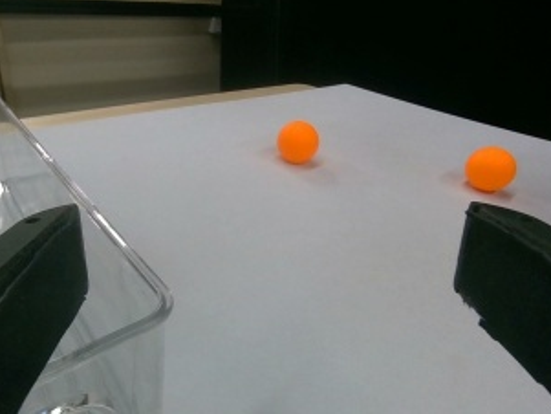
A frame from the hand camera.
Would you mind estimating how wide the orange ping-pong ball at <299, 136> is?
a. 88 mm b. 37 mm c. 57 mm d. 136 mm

b.

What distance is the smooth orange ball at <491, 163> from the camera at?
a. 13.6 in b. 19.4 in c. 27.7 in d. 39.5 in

a.

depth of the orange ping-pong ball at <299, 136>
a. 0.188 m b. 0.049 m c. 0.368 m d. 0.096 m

c.

